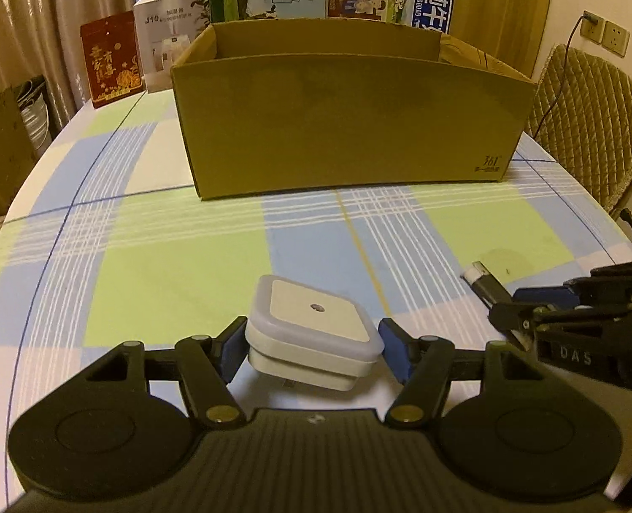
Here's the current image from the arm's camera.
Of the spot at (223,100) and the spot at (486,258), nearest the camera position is the spot at (223,100).
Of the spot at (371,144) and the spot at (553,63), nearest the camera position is the spot at (371,144).
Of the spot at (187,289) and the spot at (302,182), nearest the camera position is the spot at (187,289).
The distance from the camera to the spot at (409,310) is 20.8 cm.
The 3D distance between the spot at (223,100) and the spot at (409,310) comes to 20.1 cm.
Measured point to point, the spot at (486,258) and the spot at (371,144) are 14.0 cm apart.
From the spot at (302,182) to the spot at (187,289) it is 14.0 cm.
